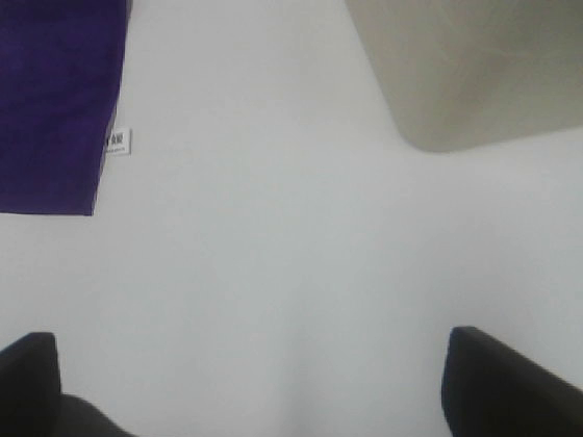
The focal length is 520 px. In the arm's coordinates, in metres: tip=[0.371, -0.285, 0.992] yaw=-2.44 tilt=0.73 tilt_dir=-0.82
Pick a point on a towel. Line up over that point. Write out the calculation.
Towel: pixel (17, 100)
Going straight down, the gripper lands at: (256, 406)
Gap right in the image ~ -0.186 m
Gap up in the image ~ 0.229 m
Image right, in the arm's axes = (cos(yaw), sin(yaw)) = (cos(-2.44), sin(-2.44)) = (-0.764, -0.645)
Image up, in the arm's axes = (-sin(yaw), cos(yaw)) = (0.645, -0.764)
Move = gap right * image right + gap up * image up = -0.186 * (-0.764, -0.645) + 0.229 * (0.645, -0.764) = (0.290, -0.055) m
Goal = tip + move = (0.371, -0.285) + (0.290, -0.055) = (0.661, -0.340) m
Distance to move = sqrt(0.290**2 + (-0.055)**2) = 0.295 m
Lined up already (within 0.02 m)? 0.295 >= 0.02, so no
